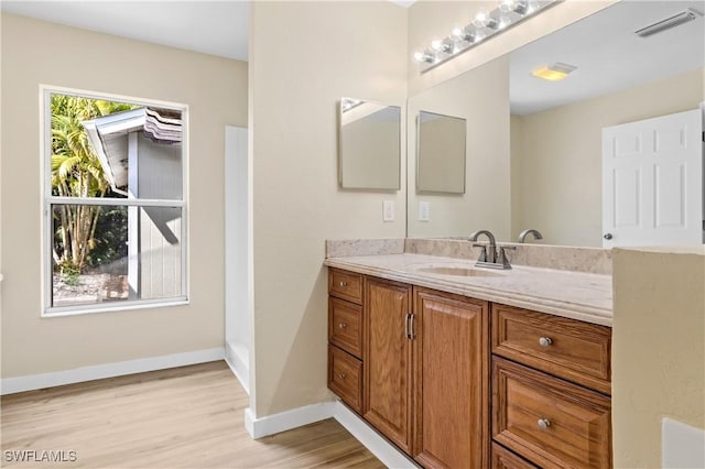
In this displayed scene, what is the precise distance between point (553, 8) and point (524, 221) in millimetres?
914

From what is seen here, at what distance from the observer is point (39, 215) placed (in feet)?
8.50

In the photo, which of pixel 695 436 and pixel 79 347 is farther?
pixel 79 347

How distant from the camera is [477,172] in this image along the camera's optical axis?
2.05 m

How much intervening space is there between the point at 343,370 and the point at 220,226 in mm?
1728

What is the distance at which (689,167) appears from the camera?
1247 mm

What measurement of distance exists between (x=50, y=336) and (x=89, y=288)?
0.39 metres

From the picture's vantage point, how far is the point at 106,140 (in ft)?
9.57

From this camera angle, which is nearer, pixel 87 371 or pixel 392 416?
pixel 392 416

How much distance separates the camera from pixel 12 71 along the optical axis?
2504 mm

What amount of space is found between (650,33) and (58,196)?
3413 millimetres

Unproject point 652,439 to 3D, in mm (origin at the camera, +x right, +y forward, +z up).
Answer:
(425, 551, -291)

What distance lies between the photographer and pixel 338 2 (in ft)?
7.18

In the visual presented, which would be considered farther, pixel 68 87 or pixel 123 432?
pixel 68 87

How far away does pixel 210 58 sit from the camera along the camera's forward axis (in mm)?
3125

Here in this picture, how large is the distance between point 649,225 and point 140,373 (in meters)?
3.17

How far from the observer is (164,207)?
10.0 ft

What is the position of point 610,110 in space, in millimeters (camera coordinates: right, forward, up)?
(983, 1479, 471)

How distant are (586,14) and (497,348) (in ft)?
4.39

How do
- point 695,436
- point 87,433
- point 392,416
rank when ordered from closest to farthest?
1. point 695,436
2. point 392,416
3. point 87,433

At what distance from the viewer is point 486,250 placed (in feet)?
6.09

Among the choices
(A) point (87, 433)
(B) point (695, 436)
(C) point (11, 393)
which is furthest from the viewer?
(C) point (11, 393)

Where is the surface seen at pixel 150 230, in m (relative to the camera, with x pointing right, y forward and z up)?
(-1.58, 3.03, 0.03)
